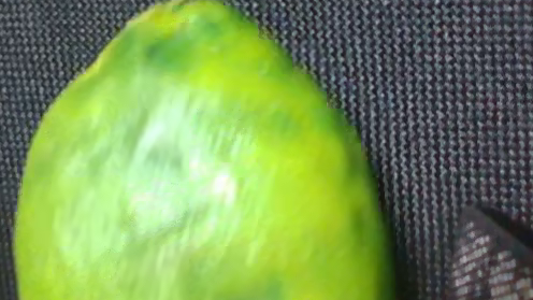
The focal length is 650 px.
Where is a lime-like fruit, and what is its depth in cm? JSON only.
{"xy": [200, 189], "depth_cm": 9.0}
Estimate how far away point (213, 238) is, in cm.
9.0
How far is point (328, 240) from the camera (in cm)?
9.2
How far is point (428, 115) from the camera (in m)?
0.133
